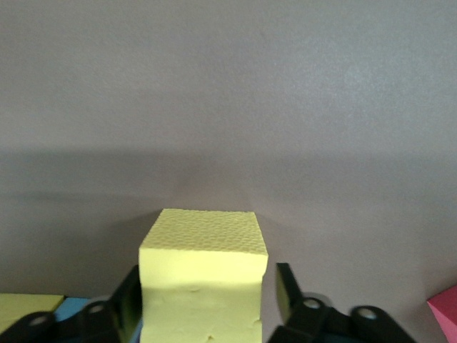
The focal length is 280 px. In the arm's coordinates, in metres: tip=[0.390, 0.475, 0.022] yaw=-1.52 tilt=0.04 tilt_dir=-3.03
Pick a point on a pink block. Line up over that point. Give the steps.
Pink block: pixel (443, 304)
Where the gripper would land: (212, 273)
Offset right in the image ≈ 0.160 m
Offset up in the image ≈ -0.038 m
Image right, in the arm's axes = (cos(yaw), sin(yaw)) = (cos(-1.52), sin(-1.52)) = (0.051, -0.999)
Image up, in the arm's axes = (-sin(yaw), cos(yaw)) = (0.999, 0.051)
Move = offset right * image right + offset up * image up = 0.160 * (0.051, -0.999) + (-0.038) * (0.999, 0.051) = (-0.030, -0.162) m
Target = tip + move = (0.390, 0.475) + (-0.030, -0.162) = (0.360, 0.313) m
Length of the move = sqrt((-0.030)^2 + (-0.162)^2) = 0.165 m
Lined up to begin with (within 0.02 m)? 0.165 >= 0.02, so no
